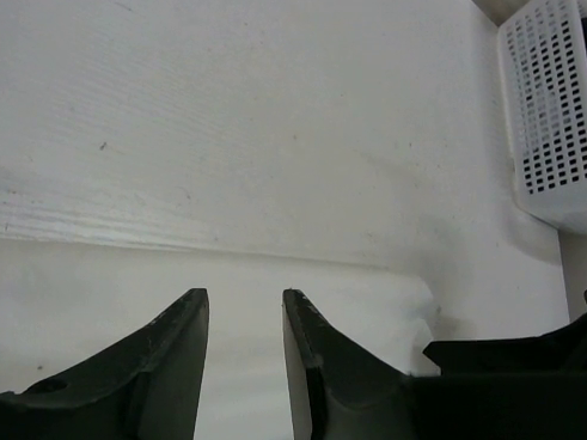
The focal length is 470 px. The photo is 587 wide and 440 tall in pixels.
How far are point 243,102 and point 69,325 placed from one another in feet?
0.597

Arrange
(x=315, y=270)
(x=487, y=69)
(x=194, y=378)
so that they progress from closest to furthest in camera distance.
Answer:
(x=194, y=378), (x=315, y=270), (x=487, y=69)

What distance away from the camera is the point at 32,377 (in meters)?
0.190

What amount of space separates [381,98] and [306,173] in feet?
0.472

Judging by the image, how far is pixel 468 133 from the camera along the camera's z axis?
56.5 centimetres

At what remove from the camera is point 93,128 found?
0.236m

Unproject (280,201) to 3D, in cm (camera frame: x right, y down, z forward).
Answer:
(-0.9, -1.2, 32.1)

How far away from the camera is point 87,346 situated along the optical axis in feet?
0.688

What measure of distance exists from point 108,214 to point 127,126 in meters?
0.052

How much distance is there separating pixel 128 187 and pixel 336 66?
0.755 feet

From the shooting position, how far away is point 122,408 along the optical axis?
63 millimetres

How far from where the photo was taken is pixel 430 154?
0.491 metres

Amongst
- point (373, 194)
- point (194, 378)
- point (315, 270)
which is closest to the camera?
point (194, 378)

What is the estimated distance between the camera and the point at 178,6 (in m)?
0.293

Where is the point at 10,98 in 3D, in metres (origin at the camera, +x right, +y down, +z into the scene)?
(-0.131, -0.056, 0.209)

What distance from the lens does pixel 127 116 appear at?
0.823ft

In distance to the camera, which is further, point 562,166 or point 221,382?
point 562,166

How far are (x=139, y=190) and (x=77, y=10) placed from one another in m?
0.100

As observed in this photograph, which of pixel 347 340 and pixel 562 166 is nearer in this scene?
pixel 347 340

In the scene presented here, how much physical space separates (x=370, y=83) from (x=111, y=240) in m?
0.292

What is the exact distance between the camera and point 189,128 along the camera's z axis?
27.9cm

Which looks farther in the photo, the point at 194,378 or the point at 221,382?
the point at 221,382

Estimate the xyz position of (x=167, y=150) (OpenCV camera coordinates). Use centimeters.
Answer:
(-7.2, -4.0, 26.5)
